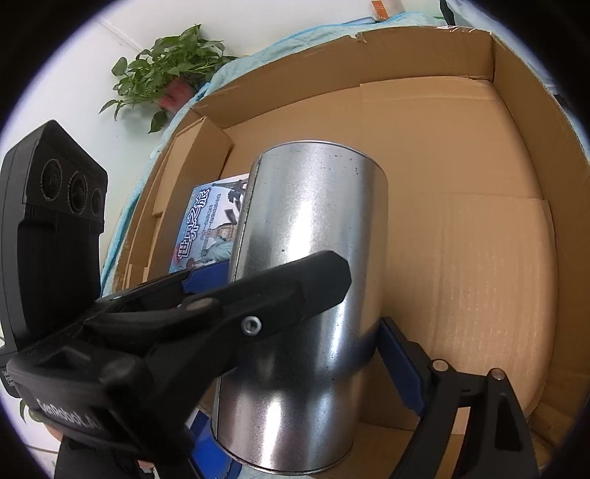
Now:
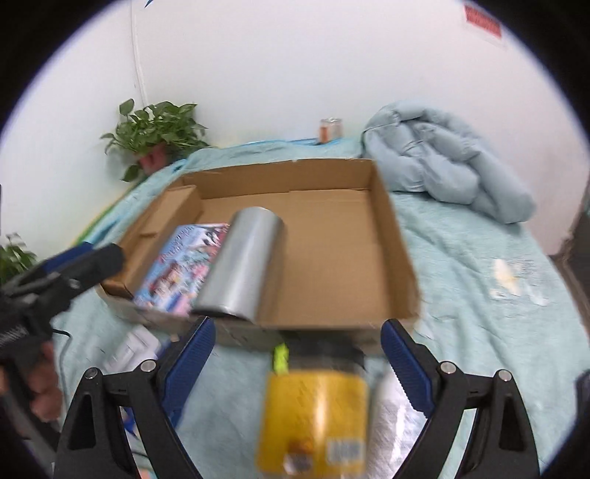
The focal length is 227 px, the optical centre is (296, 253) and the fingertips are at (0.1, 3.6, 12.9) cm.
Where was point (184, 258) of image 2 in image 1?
[204, 254]
